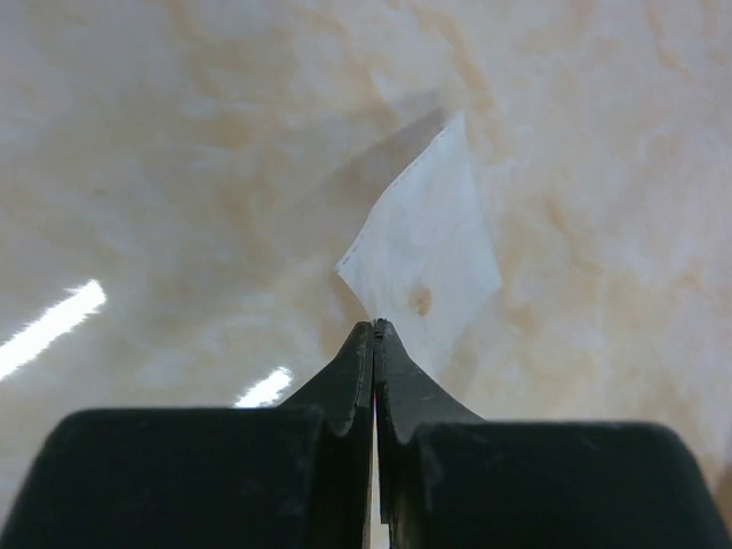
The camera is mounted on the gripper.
Query: What's the camera depth reading for point (331, 291)? Report lengths in millimetres.
Result: 191 mm
Query: point (453, 486) further than 60 mm from cam
Result: no
Query: If I'm looking through this camera, how far away is the packet at (429, 257)? Report lengths in millimetres.
Result: 211 mm
Query: I'd like the distance from the camera to point (598, 164). Report lengths in millimetres.
Result: 258 mm
Query: Note to self: check how much farther point (691, 170) is from the camera than point (311, 214). Report lengths in millimetres.
Result: 122 mm
